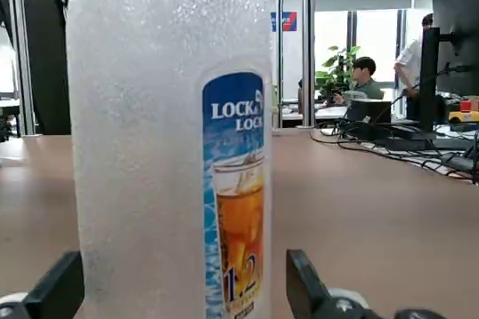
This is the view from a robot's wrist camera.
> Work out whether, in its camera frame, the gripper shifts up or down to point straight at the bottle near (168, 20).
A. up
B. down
A.
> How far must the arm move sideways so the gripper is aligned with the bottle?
0.004 m left
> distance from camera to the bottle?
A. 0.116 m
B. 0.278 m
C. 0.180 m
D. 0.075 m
A.
